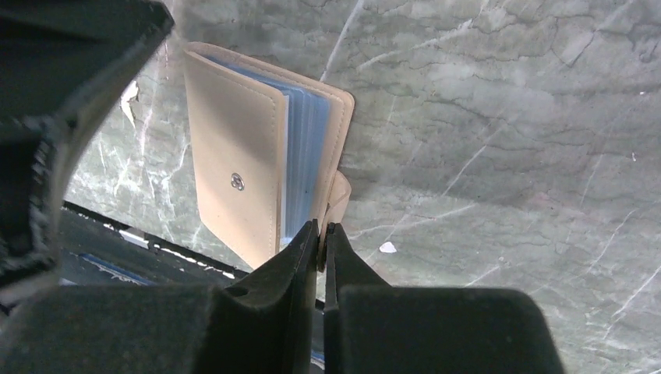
Question: Determine the additional camera distance of pixel (x=562, y=233) over pixel (x=278, y=97).
Answer: 1.0 inches

Question: Would you say pixel (x=343, y=96) is behind pixel (x=112, y=178), depth-wise, from the camera's view?
Answer: no

Question: what's the gap in depth from pixel (x=178, y=107) to pixel (x=160, y=245)
Answer: 3.5 inches

Question: Find the depth of pixel (x=572, y=93).
Answer: 4.8 inches

Question: Give me the direct distance from pixel (x=572, y=93) to pixel (x=178, y=107).
Answer: 7.4 inches

